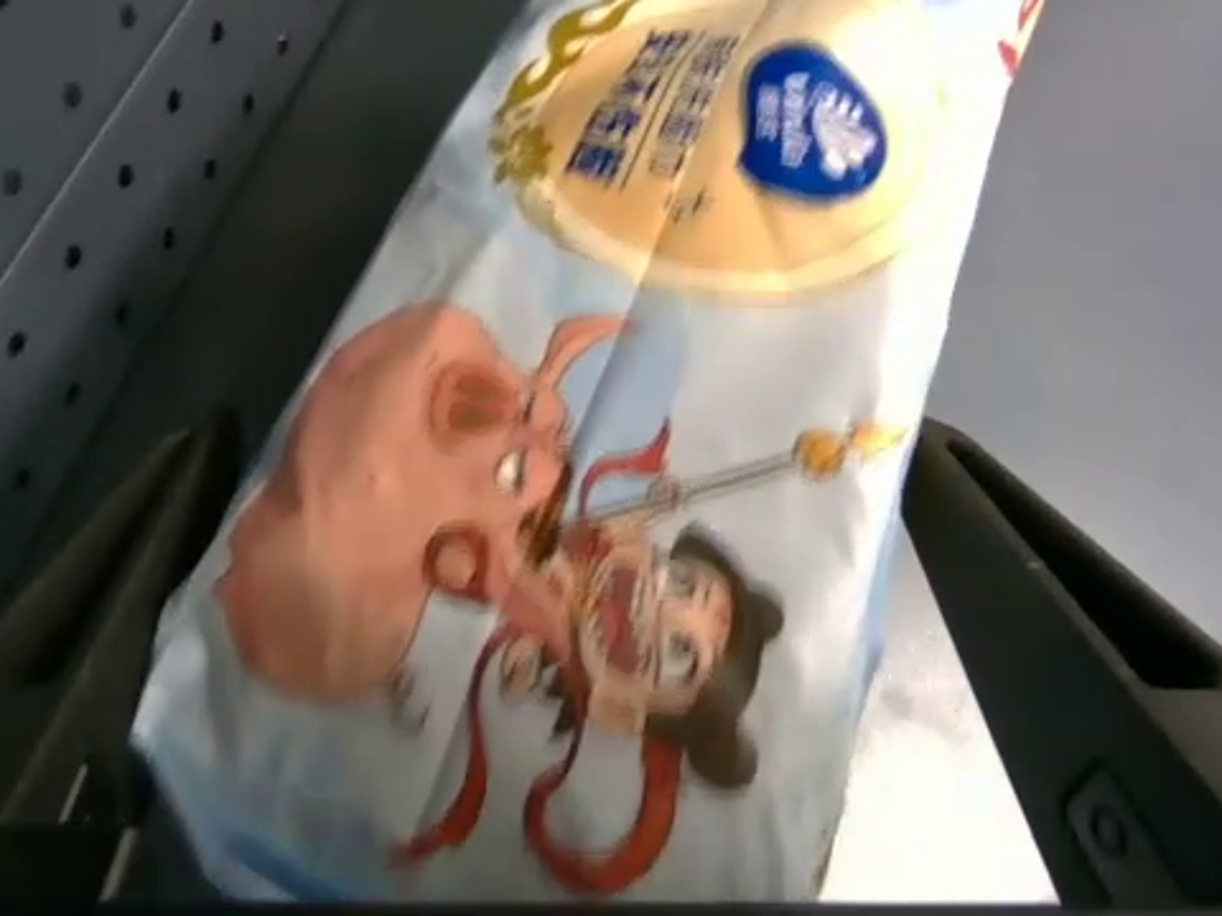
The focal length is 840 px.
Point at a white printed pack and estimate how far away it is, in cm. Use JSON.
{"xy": [520, 637], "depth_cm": 8.9}
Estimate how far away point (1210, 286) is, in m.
0.197
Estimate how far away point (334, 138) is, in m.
0.253
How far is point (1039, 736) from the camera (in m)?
0.090
